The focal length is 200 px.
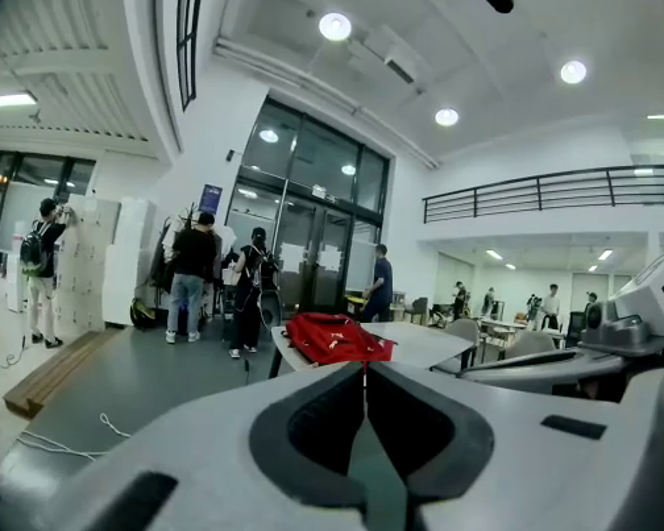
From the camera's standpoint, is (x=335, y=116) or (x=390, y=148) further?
(x=390, y=148)

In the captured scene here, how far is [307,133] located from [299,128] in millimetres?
198

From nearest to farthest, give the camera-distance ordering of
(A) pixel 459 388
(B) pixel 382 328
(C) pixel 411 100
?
(A) pixel 459 388
(B) pixel 382 328
(C) pixel 411 100

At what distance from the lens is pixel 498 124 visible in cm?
285.4

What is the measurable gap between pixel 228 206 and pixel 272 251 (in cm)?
107.2

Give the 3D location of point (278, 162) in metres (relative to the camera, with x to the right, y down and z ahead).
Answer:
(-1.052, -1.945, 3.561)

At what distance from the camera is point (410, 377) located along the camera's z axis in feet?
0.265

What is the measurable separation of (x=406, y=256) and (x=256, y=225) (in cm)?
348.7

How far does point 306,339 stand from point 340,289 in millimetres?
3507

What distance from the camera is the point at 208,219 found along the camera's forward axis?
8.262 ft

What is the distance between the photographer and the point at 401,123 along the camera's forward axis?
398.3 centimetres

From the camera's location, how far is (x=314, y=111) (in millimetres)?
3578

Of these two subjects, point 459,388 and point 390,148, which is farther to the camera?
point 390,148

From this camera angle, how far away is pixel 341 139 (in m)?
4.203

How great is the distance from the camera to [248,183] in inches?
131.58

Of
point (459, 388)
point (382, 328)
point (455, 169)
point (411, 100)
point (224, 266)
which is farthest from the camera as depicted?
point (455, 169)

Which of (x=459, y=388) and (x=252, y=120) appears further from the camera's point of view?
(x=252, y=120)

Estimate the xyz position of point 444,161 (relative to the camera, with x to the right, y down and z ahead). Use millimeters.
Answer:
(3082, -2972, 4665)

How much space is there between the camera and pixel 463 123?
3310 millimetres

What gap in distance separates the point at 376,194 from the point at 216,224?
357.2 cm

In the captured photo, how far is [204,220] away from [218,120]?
1783 mm

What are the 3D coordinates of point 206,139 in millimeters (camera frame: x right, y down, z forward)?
(-2045, -1972, 2651)

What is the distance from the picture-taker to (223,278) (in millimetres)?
2378
